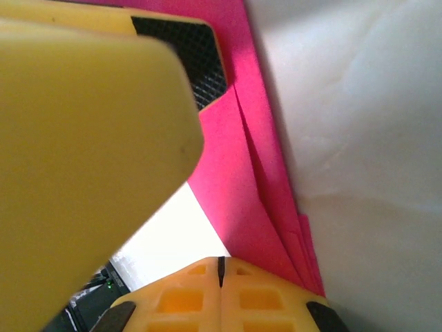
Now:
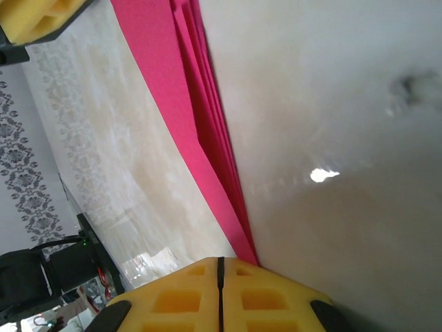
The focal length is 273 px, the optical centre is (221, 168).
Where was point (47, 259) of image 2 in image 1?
[73, 305]
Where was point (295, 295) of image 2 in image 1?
on the gripper
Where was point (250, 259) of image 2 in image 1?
moved
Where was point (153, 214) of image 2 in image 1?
hidden
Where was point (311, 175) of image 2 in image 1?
moved
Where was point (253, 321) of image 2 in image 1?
on the gripper
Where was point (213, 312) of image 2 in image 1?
on the gripper
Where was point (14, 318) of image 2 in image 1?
out of view
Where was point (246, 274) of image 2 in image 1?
on the gripper
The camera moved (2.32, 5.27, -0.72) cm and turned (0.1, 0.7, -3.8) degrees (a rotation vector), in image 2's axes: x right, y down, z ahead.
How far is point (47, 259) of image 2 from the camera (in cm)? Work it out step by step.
In image 1: (73, 305)
Lens distortion: small
With the camera's turn undone = (73, 305) rotated by (-0.1, -0.7, 3.8) degrees = (60, 296)
Parallax in y = 296 - 259 = 37 px
Pixels from centre = 296 - 168 = 128 px
Depth = (focal length × move down - pixels from centre × move ahead) / parallax = (273 × 5.27 - 128 × (-0.72)) / 37 = (1438.71 - (-92.16)) / 37 = 1530.87 / 37 = 41.4 cm
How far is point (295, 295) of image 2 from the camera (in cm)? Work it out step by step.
In image 1: it moves with the camera, so can't triangulate
Depth by eye ≈ 6.6 cm
